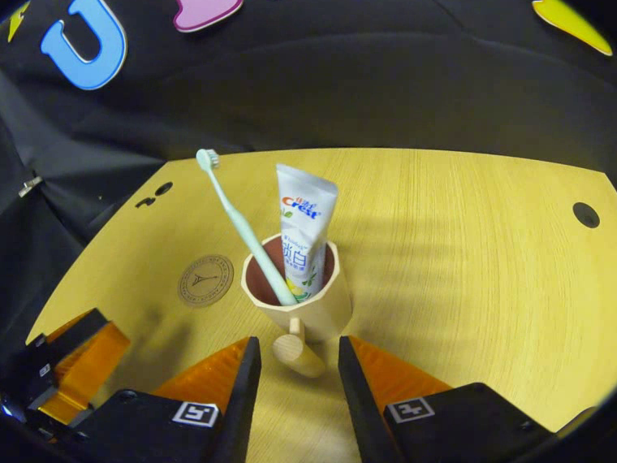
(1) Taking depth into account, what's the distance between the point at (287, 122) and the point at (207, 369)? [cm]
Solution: ~42.8 cm.
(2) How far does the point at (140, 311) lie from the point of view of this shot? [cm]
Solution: ~31.8 cm.
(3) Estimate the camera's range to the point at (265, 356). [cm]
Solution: ~23.4 cm.
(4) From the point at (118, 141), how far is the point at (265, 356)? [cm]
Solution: ~74.2 cm.
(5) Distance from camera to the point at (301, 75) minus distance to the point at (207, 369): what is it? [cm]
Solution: ~21.4 cm.
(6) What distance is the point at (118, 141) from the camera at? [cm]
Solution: ~57.1 cm.
